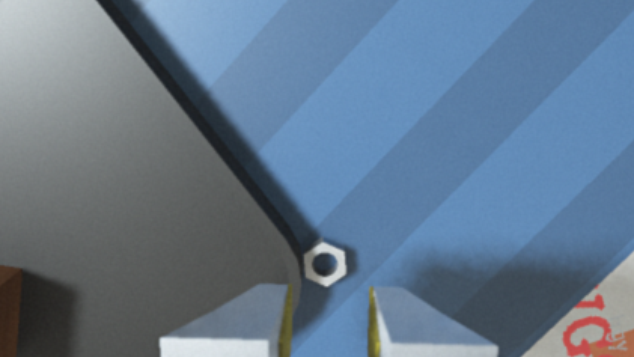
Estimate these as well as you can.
- Please give distance of the nut near column 324, row 274 from the tray near column 53, row 170. Answer in mm. Leave out the unit.
= 91
- If I'm looking through this camera, how far away is the tray near column 53, row 170, in mm? Leave out the unit.
= 220
- How far off is point column 118, row 30 from point column 42, row 35, in mm? Leave out the unit.
= 30
- How far into the scene is point column 298, row 220, counting from the camera, in mm? Leave out the unit.
= 225
- I'd like the distance from the camera to point column 118, row 30. Answer in mm. Leave out the unit.
= 197
- Estimate depth: point column 216, row 217. Answer in mm. Leave out the unit.
= 222
- So how far away from us is the nut near column 324, row 274 in this picture, in mm? Leave out the unit.
= 224
